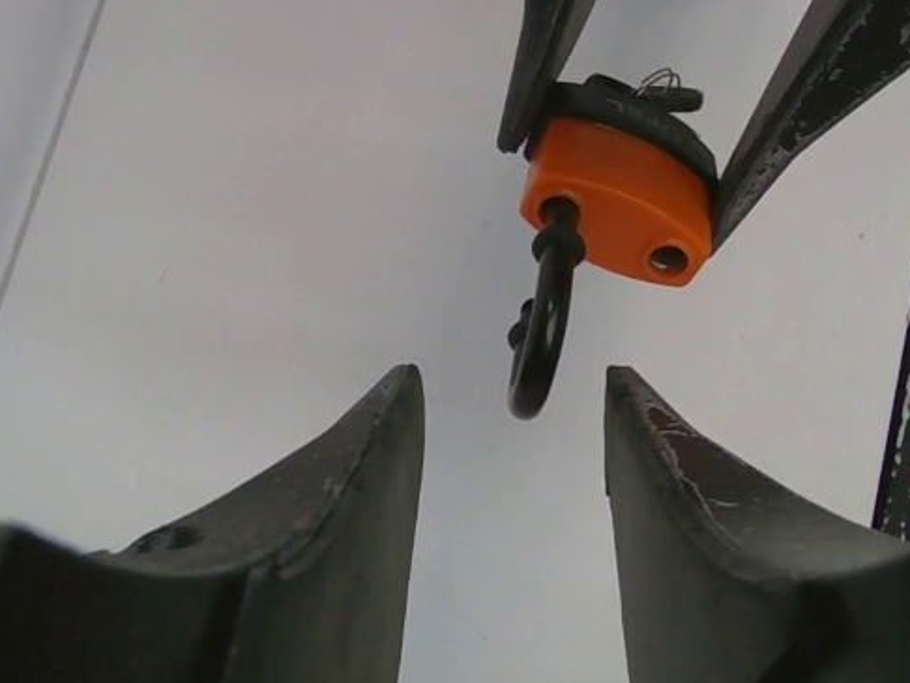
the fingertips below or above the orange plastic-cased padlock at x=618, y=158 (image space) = below
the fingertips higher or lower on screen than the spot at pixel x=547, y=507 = higher
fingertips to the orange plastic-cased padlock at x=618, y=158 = 57 millimetres
